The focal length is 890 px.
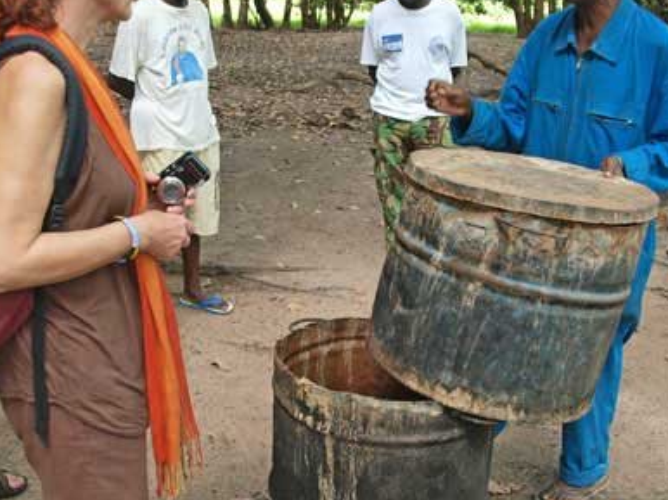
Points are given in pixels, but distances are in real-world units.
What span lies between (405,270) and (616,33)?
48.6 inches

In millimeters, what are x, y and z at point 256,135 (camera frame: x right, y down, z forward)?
(-869, -1290, 9969)

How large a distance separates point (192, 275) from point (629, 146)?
2965mm

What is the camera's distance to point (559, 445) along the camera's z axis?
403cm

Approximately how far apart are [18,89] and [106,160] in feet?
0.78

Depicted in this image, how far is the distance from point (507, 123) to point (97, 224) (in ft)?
6.81

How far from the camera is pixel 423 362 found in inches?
101

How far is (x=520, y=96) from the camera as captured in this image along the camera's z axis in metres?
3.52

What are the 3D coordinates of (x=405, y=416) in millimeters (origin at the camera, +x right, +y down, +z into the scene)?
(209, 484, 2592)

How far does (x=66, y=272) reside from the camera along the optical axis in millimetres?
1763

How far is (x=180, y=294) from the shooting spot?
5581 millimetres

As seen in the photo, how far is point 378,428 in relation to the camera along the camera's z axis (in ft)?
8.56

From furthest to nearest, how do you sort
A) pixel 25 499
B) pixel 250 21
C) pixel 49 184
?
pixel 250 21 → pixel 25 499 → pixel 49 184

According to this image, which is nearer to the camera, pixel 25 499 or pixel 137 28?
pixel 25 499

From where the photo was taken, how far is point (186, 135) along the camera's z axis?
489cm

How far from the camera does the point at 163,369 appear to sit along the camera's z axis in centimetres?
202

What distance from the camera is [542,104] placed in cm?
331

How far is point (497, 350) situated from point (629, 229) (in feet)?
1.62

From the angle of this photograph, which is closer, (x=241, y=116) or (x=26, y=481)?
(x=26, y=481)

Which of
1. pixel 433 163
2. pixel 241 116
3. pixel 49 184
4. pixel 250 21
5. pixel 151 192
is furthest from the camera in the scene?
pixel 250 21

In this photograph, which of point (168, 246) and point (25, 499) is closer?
point (168, 246)

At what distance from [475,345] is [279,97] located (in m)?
9.82

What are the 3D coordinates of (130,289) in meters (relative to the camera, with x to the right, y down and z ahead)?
(-0.45, 0.09, 1.97)
